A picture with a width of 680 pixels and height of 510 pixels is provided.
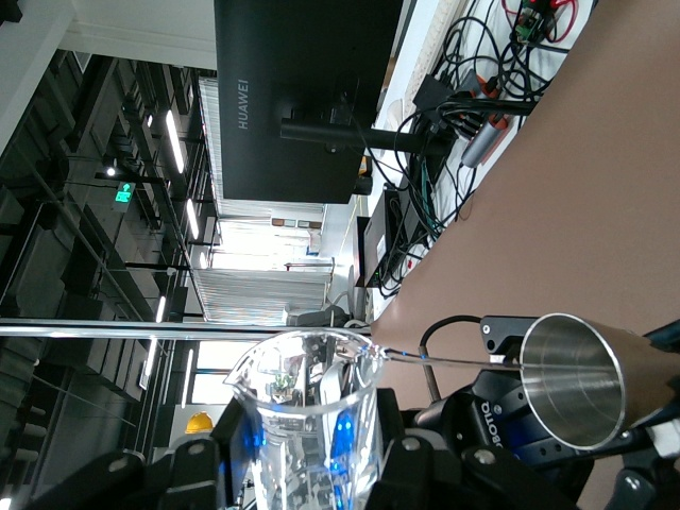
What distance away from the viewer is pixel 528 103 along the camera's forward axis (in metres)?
0.533

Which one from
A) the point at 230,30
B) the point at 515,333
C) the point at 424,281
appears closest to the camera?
the point at 515,333

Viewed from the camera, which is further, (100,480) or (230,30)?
(230,30)

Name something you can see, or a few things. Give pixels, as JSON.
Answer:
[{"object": "beaker", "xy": [306, 424]}]

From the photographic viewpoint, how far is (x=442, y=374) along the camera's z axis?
74.3 centimetres

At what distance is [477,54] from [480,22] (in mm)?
53

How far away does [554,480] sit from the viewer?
0.219 meters

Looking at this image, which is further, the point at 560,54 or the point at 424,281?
the point at 424,281

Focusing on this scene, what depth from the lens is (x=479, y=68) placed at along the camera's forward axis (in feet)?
2.300

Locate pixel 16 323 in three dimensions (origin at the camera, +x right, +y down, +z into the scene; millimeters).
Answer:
(-908, 186, 1134)

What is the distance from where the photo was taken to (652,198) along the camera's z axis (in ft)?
1.142

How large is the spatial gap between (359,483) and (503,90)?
0.622 meters

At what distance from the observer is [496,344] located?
0.269 metres

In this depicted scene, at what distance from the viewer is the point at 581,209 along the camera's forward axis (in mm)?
430

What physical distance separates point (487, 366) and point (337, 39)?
65.7cm

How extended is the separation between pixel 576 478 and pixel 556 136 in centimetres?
38.7

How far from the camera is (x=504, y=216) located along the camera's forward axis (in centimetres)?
57.6

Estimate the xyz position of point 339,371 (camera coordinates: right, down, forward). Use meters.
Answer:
(-0.001, 0.044, 0.157)
